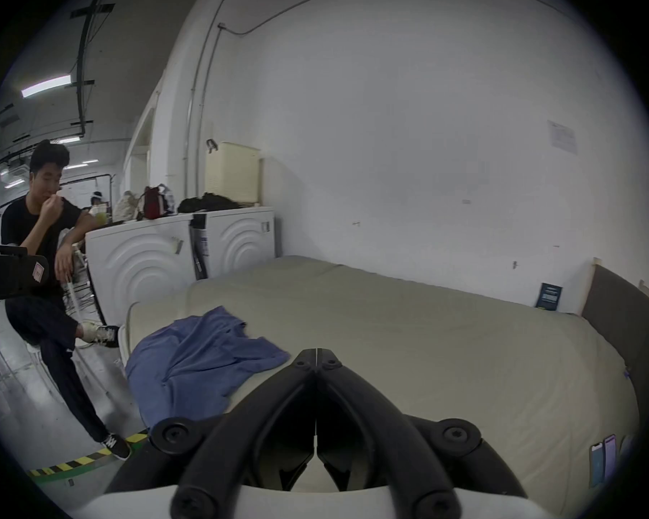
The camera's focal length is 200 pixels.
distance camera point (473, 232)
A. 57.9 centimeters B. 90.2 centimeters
B
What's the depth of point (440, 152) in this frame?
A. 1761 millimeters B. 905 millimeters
B
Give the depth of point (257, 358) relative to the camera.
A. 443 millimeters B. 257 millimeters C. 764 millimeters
A
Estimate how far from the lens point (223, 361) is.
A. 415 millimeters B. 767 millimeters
A
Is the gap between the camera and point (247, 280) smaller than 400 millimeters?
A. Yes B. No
B
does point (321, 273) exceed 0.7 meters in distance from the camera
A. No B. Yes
B
